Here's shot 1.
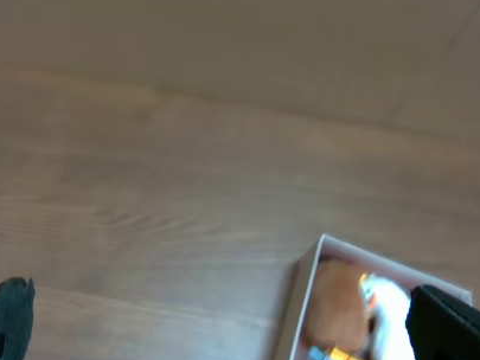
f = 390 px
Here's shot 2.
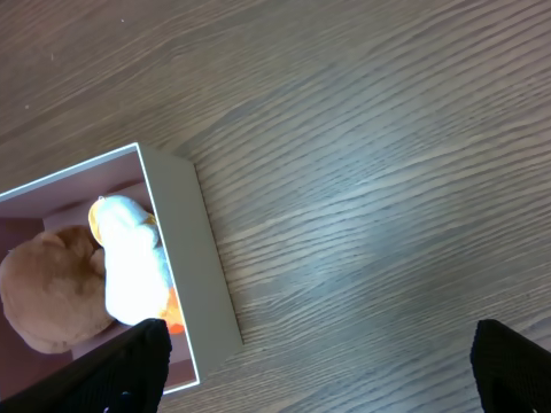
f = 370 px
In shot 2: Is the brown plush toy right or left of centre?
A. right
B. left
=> B
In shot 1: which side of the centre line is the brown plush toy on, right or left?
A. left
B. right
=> B
